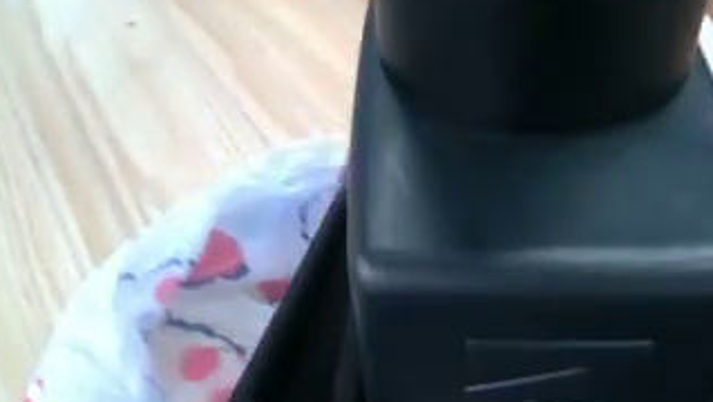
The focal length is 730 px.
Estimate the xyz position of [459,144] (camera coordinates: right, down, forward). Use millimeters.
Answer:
(10, -5, 67)

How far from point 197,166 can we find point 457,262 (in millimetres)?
375

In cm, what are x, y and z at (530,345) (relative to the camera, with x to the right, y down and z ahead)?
(1.6, 1.3, 6.3)

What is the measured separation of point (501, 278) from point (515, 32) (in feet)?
0.067

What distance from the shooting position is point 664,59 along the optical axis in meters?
0.063

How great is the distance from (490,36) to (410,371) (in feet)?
0.102

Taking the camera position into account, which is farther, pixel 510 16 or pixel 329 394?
pixel 329 394

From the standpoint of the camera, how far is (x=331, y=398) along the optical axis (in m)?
0.083

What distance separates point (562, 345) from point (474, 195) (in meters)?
0.016

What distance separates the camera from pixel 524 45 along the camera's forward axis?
60mm

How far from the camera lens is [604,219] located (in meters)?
0.061

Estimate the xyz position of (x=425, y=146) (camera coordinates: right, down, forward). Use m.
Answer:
(0.007, -0.005, 0.067)

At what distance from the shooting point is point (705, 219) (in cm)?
6.0

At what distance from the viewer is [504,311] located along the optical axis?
0.061 metres

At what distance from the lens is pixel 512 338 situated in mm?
63

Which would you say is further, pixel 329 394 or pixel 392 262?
pixel 329 394

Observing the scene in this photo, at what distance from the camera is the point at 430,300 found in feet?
0.198

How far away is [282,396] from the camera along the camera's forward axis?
0.276 feet
